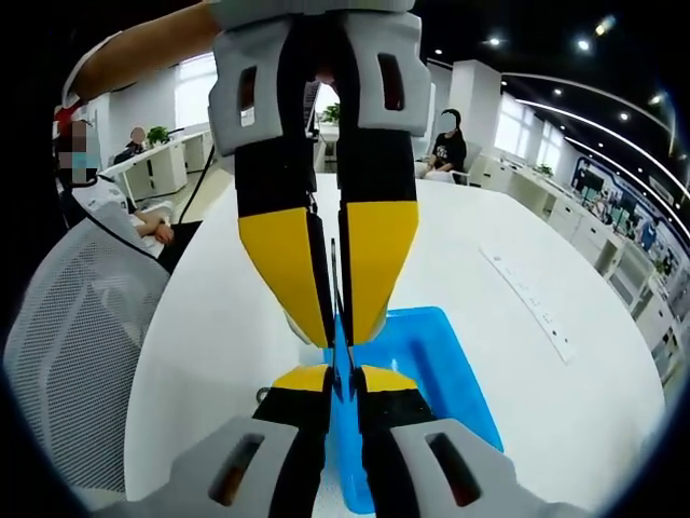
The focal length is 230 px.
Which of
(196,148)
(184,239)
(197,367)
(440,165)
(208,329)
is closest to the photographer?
(197,367)

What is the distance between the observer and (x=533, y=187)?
198.8 centimetres

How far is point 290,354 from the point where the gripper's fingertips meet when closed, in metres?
0.12

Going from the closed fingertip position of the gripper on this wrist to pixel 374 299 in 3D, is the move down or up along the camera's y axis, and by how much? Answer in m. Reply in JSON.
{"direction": "up", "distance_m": 0.051}

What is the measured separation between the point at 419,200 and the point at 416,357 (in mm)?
488

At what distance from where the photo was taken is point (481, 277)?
346 mm

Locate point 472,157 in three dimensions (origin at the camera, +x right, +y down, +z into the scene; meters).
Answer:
(1.365, -1.160, 2.005)

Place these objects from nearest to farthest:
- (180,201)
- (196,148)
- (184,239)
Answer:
(184,239)
(180,201)
(196,148)

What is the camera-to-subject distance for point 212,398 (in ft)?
0.53

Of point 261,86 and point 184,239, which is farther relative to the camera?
point 184,239

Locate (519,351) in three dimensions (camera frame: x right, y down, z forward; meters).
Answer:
(0.234, 0.119, 0.227)

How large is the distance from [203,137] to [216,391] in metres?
4.26

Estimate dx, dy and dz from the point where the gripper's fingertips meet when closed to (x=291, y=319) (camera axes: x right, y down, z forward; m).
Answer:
(-0.022, -0.043, -0.054)

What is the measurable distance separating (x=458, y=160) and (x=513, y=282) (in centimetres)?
210.1

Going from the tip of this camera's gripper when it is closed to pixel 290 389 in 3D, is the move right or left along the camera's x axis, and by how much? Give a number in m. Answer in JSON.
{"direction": "left", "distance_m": 0.026}

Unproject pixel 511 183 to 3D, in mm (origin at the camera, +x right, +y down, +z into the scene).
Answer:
(2084, -1012, 2205)

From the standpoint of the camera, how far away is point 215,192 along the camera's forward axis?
246.6 cm

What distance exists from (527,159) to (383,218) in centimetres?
609.9

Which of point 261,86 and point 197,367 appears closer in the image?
point 261,86

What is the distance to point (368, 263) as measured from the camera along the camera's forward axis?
2.61 inches

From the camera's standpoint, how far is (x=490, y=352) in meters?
0.23

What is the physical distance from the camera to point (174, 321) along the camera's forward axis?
0.22 metres

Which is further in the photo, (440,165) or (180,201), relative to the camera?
(180,201)

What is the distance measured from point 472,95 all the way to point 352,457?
4743 millimetres

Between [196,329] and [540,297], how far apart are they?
21.82 inches

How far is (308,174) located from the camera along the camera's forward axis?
66 mm

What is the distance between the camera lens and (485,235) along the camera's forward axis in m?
0.47
